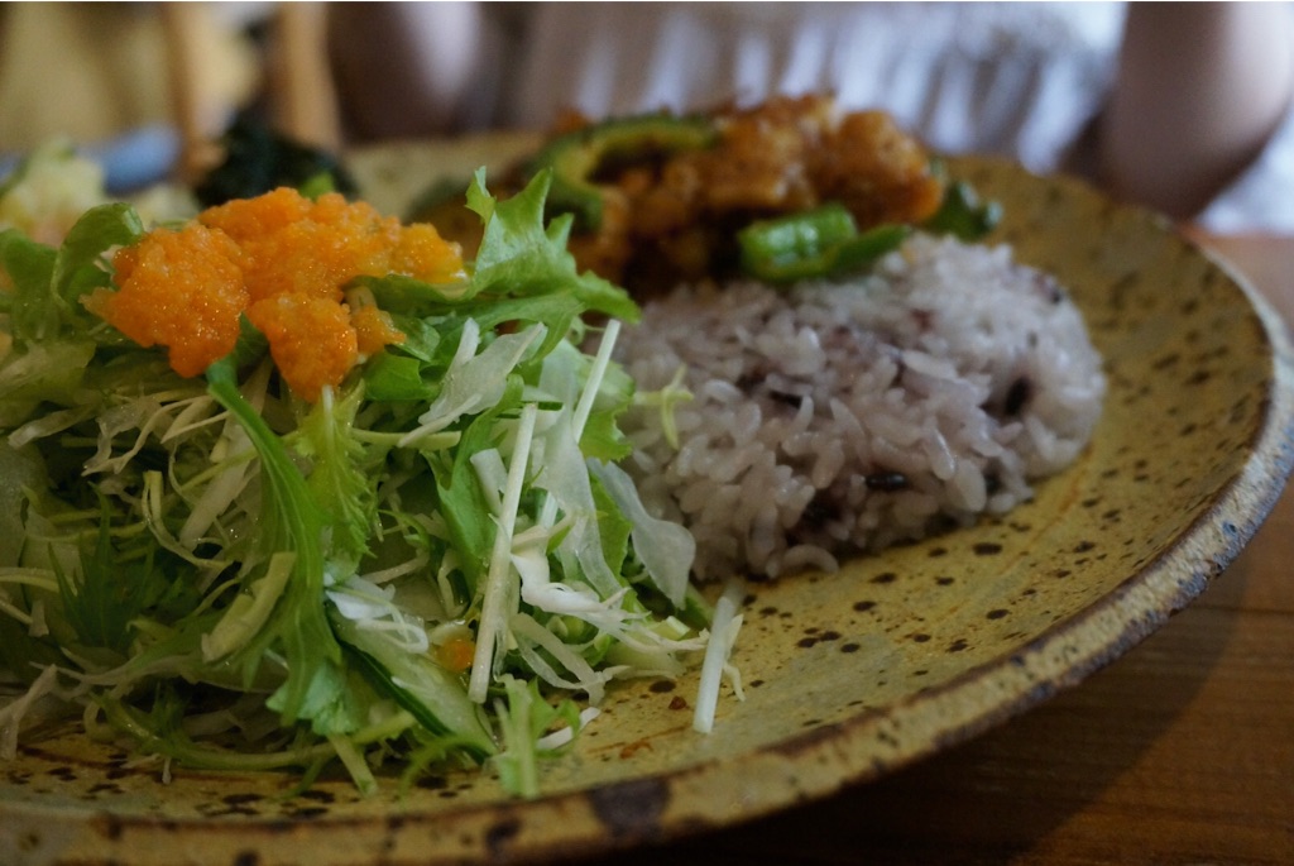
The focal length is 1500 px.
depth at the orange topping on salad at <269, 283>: 24.1cm
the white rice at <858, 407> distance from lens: 28.9cm
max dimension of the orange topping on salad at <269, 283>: 6.0cm
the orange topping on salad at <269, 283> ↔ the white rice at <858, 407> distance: 11.3cm
